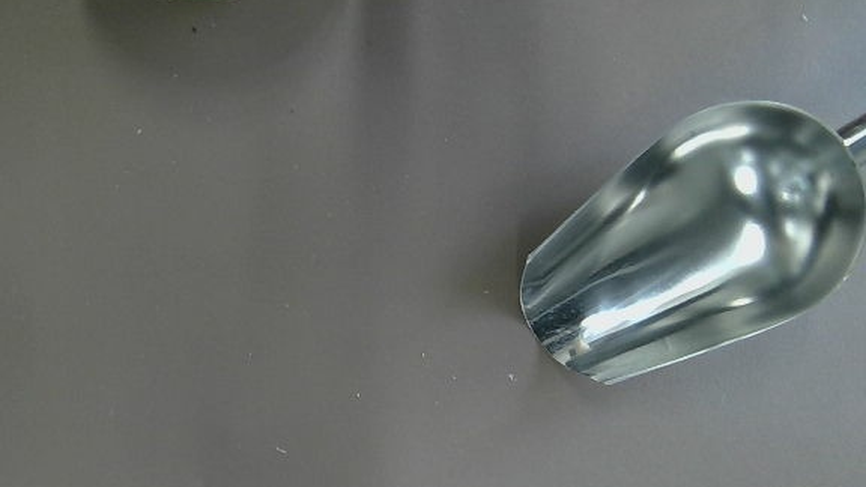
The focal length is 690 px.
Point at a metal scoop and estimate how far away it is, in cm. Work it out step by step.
Location: (726, 230)
Edges: (666, 133), (737, 339)
Size in pixels = sqrt((737 - 666)**2 + (339 - 133)**2) = 218 px
Actual size ~ 9.9 cm
Distance from the camera = focal length * actual size / size in pixels = 690 * 9.9 / 218 = 31.3 cm
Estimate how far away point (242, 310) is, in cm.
34.6
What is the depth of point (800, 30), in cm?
33.7
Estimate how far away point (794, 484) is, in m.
0.331
